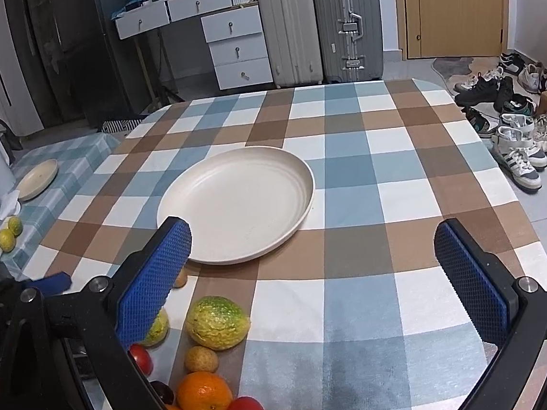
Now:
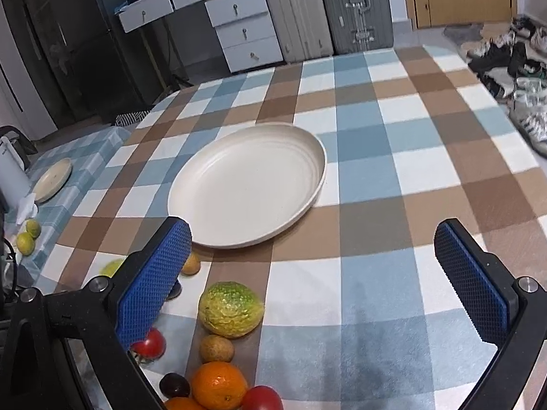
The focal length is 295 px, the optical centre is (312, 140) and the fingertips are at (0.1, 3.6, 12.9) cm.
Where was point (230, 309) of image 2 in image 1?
[218, 322]
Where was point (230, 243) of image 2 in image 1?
[218, 259]
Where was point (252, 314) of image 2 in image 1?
[239, 327]
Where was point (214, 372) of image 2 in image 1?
[200, 382]
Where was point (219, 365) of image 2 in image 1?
[205, 375]
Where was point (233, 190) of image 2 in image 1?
[222, 208]
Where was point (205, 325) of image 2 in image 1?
[192, 336]
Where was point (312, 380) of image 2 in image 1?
[294, 393]
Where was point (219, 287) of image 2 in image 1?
[208, 301]
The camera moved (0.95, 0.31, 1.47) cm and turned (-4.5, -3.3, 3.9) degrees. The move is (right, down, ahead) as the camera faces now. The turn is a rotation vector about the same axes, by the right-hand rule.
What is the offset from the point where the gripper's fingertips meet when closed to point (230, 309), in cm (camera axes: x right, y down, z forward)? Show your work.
In image 1: (218, 322)
Lens distortion: too large to triangulate
Depth by eye ≈ 20.4 cm
Right of the camera ≈ -6.7 cm
Down from the camera ≈ 13.8 cm
From the fingertips = (right, down, depth) − fingertips = (-6.7, 13.8, 20.4) − (0.1, 3.6, 12.9) = (-6.8, 10.2, 7.5) cm
Would the fingertips close on that exact spot? no
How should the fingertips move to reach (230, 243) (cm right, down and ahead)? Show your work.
In image 1: (218, 259)
Lens distortion: too large to triangulate
Depth by eye ≈ 26.7 cm
Right of the camera ≈ -8.0 cm
Down from the camera ≈ 10.1 cm
From the fingertips = (right, down, depth) − fingertips = (-8.0, 10.1, 26.7) − (0.1, 3.6, 12.9) = (-8.1, 6.5, 13.8) cm
Would the fingertips close on that exact spot? no
